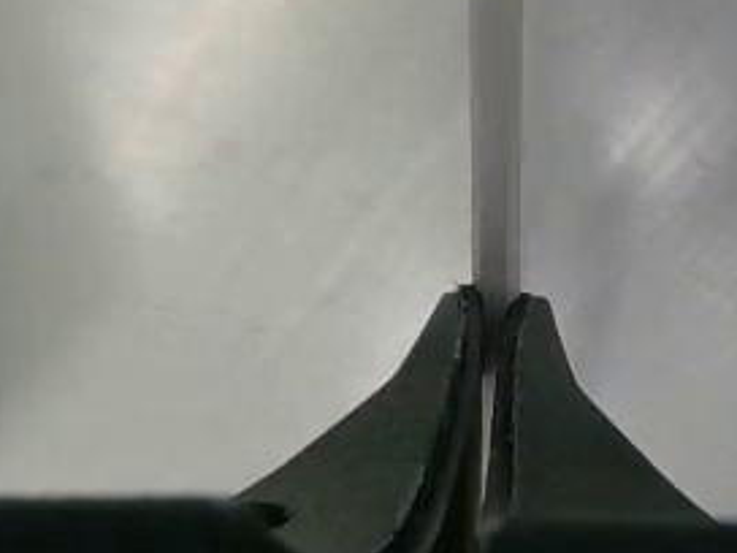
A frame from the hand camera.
Q1. Pixel [66, 353] — depth? Use cm. Answer in JSON.
A1. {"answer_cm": 21.9}

Q2. Which of the two, pixel [518, 437] or pixel [586, 126], is further from the camera? Answer in JSON.
A2. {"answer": "pixel [586, 126]"}

Q3. If I'm looking through this camera, how far away is pixel [527, 380]? Use cm. Answer in JSON.
A3. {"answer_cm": 10.7}

Q4. How far into the scene is pixel [169, 31], counting from the camera? Use cm. Answer in JSON.
A4. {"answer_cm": 19.0}

Q5. Depth to pixel [635, 12], please. Use cm. Answer in JSON.
A5. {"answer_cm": 17.7}

Q6. Let me know the depth of pixel [288, 63]. Use cm. Answer in JSON.
A6. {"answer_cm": 18.9}

